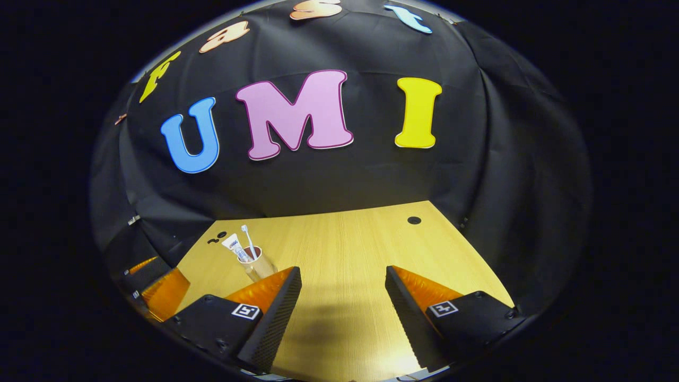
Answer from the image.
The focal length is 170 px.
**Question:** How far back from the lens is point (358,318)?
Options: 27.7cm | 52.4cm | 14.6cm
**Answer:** 27.7cm

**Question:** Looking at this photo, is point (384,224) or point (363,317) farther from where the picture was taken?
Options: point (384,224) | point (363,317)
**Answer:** point (384,224)

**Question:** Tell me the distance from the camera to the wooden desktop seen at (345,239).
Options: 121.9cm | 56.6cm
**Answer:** 56.6cm

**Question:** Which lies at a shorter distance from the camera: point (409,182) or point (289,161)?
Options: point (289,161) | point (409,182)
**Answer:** point (289,161)

